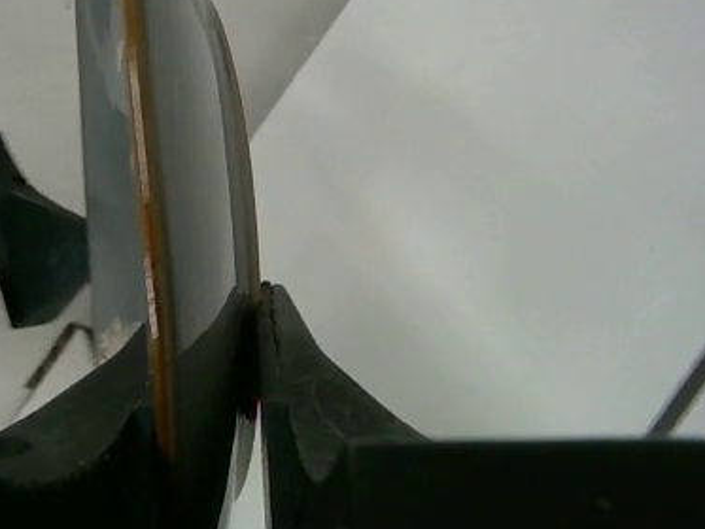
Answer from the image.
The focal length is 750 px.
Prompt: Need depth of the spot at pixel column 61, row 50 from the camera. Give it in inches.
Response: 22.2 in, roughly.

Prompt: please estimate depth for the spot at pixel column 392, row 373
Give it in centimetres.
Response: The camera is 44.4 cm from the spot at pixel column 392, row 373.

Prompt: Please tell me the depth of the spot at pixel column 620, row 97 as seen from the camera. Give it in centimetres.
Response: Around 40.3 cm.

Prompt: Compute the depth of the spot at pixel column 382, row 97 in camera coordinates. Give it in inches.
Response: About 21.0 in from the camera.

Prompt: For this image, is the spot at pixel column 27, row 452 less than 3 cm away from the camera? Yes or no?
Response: No

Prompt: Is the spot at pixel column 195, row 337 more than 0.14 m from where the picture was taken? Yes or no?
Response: No

